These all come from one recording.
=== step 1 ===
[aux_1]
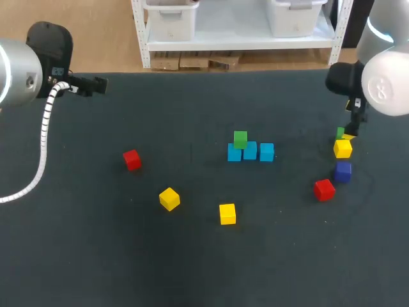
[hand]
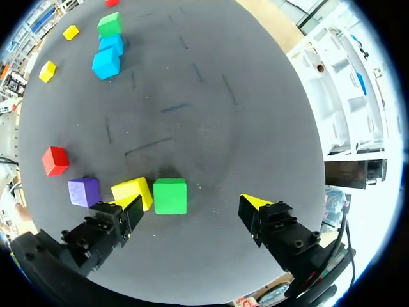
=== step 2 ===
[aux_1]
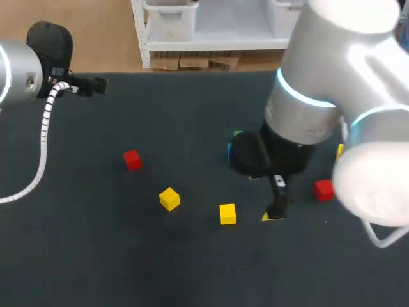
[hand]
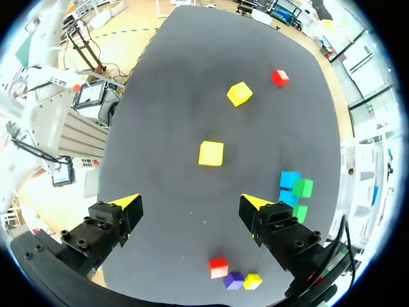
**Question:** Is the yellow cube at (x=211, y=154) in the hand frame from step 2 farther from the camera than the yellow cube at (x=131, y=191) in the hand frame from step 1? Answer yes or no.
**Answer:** yes

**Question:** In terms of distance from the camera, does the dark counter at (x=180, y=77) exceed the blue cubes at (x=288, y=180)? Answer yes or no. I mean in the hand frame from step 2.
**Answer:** yes

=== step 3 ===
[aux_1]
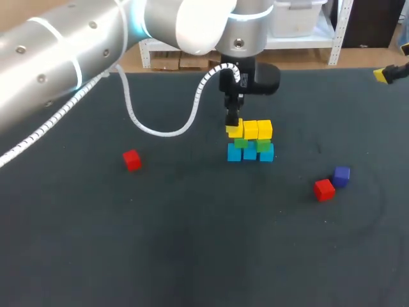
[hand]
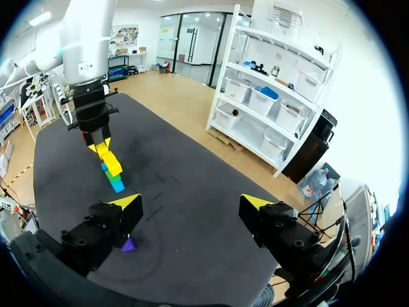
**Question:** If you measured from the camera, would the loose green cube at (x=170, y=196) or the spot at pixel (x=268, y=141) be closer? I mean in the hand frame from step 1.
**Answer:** the loose green cube at (x=170, y=196)

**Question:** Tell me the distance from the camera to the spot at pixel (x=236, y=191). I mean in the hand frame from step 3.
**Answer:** 0.402 meters

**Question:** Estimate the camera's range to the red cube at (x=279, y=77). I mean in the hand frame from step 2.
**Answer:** 0.236 meters

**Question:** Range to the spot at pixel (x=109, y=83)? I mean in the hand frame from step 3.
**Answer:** 2.709 meters

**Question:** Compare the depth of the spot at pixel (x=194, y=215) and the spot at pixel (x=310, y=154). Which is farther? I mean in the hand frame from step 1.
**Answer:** the spot at pixel (x=310, y=154)

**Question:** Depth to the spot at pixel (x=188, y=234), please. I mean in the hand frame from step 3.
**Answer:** 0.288 meters

